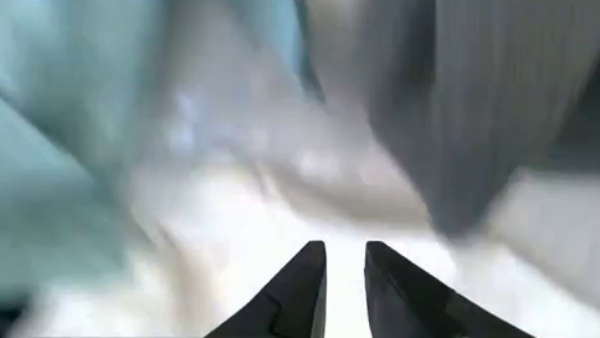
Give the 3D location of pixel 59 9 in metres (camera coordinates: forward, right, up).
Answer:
(0.156, -0.090, 0.060)

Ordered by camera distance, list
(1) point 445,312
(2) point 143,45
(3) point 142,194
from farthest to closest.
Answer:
1. (3) point 142,194
2. (2) point 143,45
3. (1) point 445,312

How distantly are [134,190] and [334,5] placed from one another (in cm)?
12.2

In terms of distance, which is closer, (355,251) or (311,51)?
(311,51)

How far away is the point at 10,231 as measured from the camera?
0.20m

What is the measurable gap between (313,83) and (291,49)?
0.056ft

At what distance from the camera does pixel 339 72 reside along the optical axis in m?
0.17

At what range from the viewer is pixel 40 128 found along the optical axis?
18.2 cm

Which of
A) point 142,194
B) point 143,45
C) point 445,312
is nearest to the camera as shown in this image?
point 445,312

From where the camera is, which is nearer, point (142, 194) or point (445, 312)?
point (445, 312)

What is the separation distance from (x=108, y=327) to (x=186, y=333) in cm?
4.0

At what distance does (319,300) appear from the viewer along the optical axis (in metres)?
0.07

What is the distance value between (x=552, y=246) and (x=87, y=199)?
0.763 ft

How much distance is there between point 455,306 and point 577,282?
19.1cm

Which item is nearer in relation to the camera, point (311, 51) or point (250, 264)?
point (311, 51)

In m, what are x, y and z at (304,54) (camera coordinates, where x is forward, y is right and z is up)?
(0.171, 0.002, 0.048)

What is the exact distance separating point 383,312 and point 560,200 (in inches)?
6.18

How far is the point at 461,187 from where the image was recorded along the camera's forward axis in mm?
185

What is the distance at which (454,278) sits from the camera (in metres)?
0.19

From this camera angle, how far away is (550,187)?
19.1 cm

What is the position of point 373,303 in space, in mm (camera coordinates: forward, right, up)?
(91, 17, -31)

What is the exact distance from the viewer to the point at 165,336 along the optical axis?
21.5 cm

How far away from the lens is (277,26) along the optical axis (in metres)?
0.17
